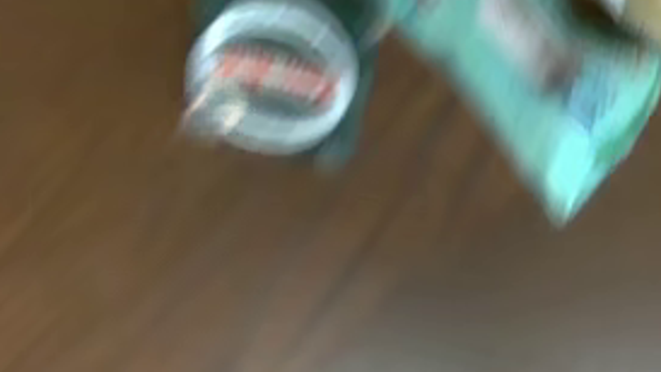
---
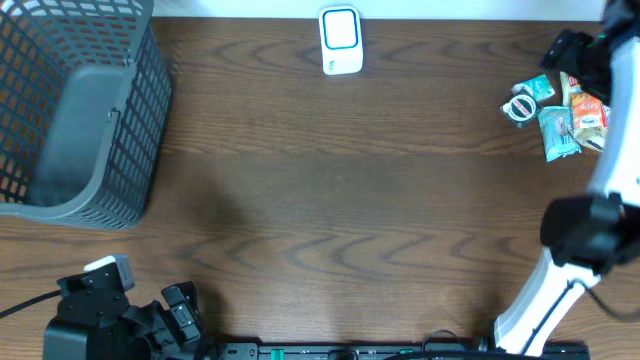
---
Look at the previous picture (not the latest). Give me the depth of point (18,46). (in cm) 32.2 centimetres
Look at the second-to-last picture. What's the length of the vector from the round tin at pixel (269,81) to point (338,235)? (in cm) 7.5 centimetres
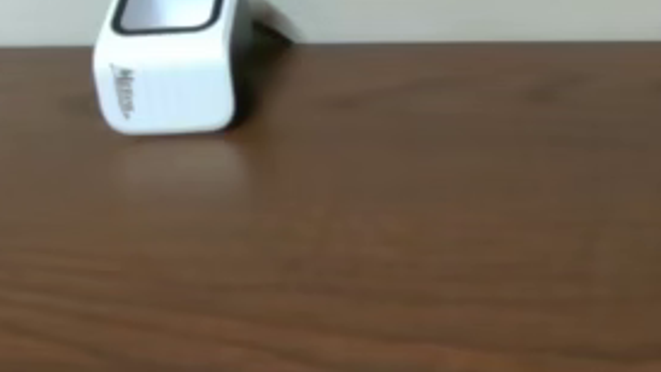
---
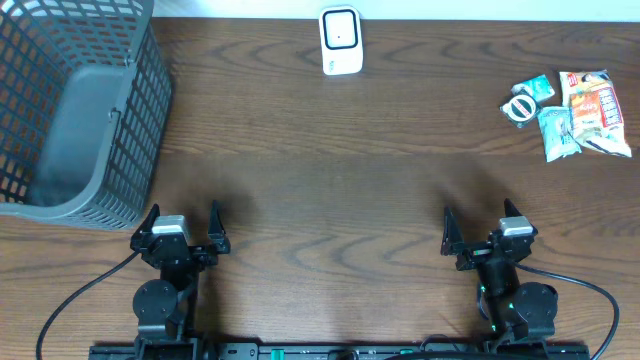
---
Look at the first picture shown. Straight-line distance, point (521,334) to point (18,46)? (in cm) 23.5 centimetres
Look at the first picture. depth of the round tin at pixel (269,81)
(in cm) 28.4 centimetres
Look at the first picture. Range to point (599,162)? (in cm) 28.2 centimetres
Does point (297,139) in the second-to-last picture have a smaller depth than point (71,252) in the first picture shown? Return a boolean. false
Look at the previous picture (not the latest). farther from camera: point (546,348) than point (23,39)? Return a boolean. false
